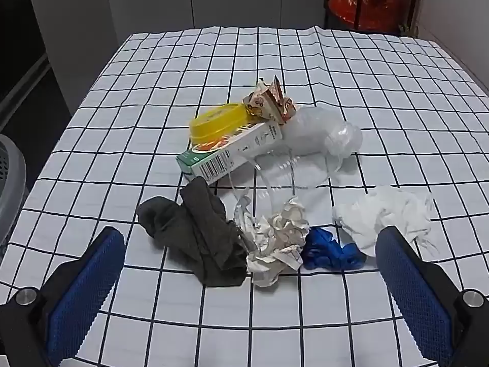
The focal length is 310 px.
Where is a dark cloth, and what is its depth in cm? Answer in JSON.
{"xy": [198, 236], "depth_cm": 23.7}
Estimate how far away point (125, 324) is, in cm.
20.9
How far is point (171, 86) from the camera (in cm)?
45.4
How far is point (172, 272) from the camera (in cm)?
24.6
